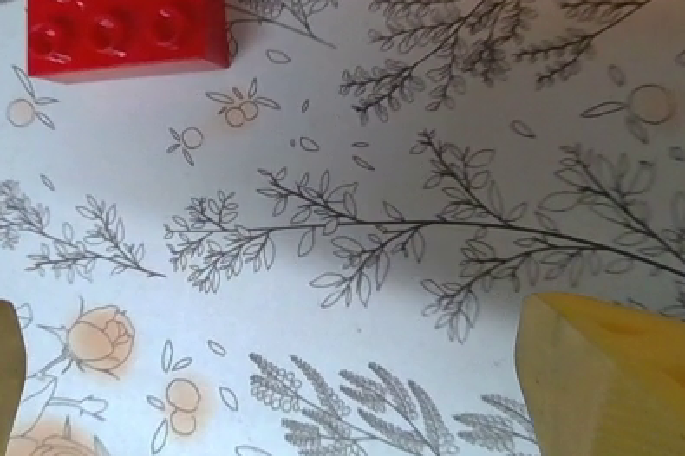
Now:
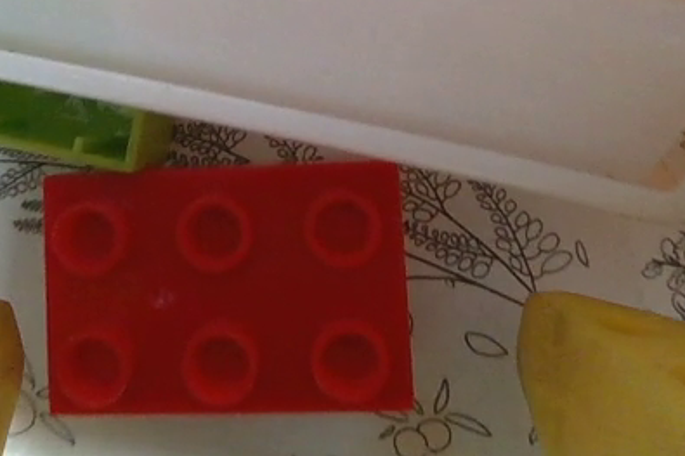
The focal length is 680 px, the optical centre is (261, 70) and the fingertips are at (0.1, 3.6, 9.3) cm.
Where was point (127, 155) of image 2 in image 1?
out of view
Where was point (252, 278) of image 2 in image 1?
out of view
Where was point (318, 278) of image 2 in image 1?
out of view
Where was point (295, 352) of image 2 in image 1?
[141, 28]
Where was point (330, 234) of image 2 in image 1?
out of view
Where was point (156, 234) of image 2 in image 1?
out of view
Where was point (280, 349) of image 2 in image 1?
[134, 27]
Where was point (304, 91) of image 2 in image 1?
out of view
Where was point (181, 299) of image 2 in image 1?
[85, 4]
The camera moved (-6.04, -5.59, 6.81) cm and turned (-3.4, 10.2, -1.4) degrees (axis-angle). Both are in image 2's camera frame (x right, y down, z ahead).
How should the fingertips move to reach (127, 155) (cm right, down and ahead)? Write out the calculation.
In image 1: out of view, so can't triangulate
Estimated depth ≈ 8.7 cm
Right of the camera = (x - centre x) * depth / focal length = (127 - 261) * 8.7 / 680 = -1.7 cm
Down from the camera = (y - centre y) * depth / focal length = (155 - 70) * 8.7 / 680 = 1.1 cm
Offset = (right, down, depth) - fingertips = (-1.7, 1.1, 8.7) - (0.1, 3.6, 9.3) = (-1.8, -2.5, -0.6) cm
Between the fingers? no
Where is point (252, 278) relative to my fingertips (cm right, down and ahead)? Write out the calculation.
In image 1: out of view, so can't triangulate
Estimated depth ≈ 8.6 cm
Right of the camera = (x - centre x) * depth / focal length = (252 - 261) * 8.6 / 680 = -0.1 cm
Down from the camera = (y - centre y) * depth / focal length = (278 - 70) * 8.6 / 680 = 2.6 cm
Offset = (right, down, depth) - fingertips = (-0.1, 2.6, 8.6) - (0.1, 3.6, 9.3) = (-0.2, -1.0, -0.7) cm
Between the fingers? maybe
